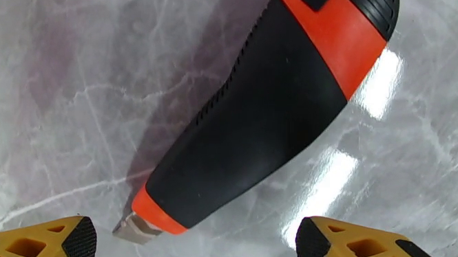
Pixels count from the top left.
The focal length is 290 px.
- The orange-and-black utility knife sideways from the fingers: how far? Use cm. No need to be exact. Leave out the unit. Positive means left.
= -2
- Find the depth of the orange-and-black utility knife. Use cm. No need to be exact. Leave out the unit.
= 9
